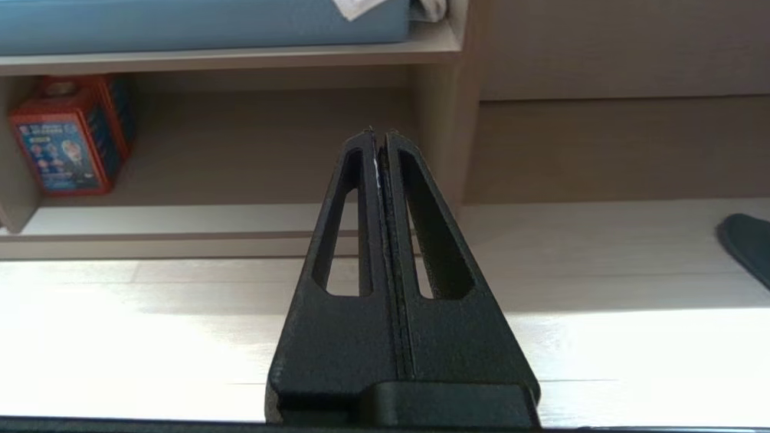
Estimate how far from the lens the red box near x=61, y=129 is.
About 35.4 inches.
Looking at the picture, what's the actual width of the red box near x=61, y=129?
About 6.2 inches.
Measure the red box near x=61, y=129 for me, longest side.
About 8.9 inches.
